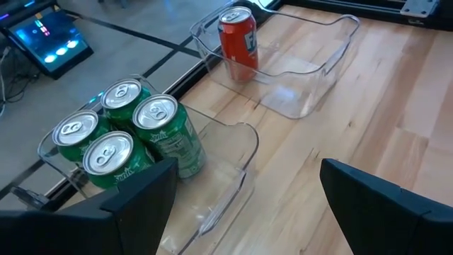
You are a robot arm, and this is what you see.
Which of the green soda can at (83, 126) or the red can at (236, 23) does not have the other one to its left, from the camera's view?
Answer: The green soda can.
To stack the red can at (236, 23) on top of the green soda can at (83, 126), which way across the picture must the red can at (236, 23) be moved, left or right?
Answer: Left.
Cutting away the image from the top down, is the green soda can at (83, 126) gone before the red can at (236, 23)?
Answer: No.
